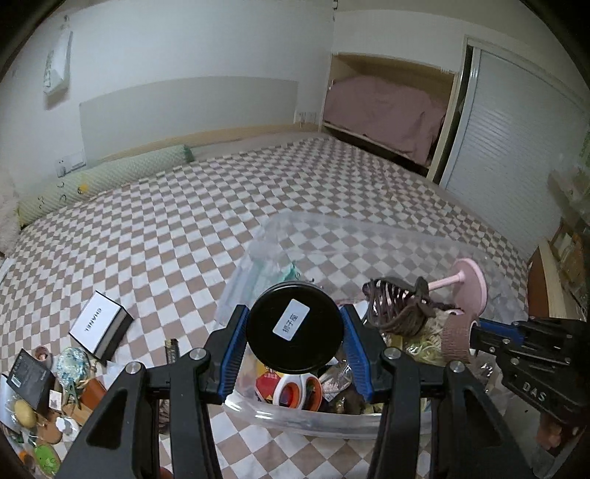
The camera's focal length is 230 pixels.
(1) Give the 3D distance separating the point at <310, 229> and the point at <226, 353>. Measure in cm. Round it. Just the number.
Solution: 25
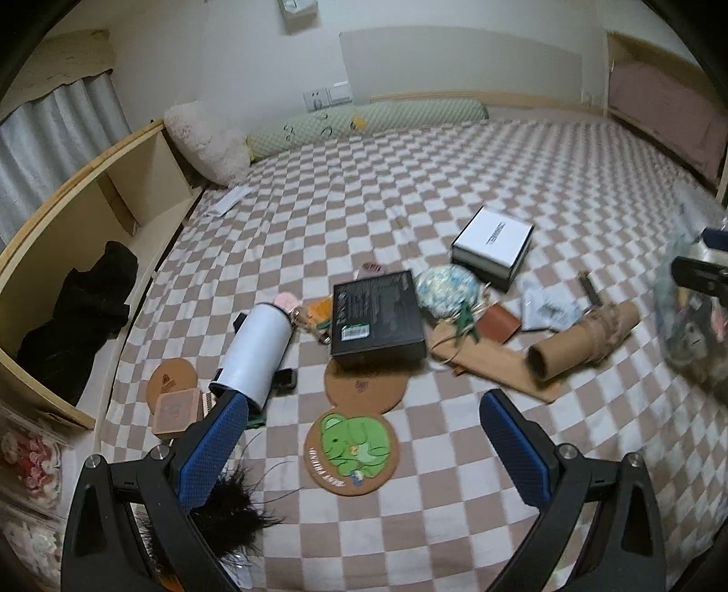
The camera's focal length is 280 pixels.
(2) Give the 3D distance separating the point at <247, 196> and the point at <338, 206>. Measure in cm. Round it. Just the number.
Solution: 28
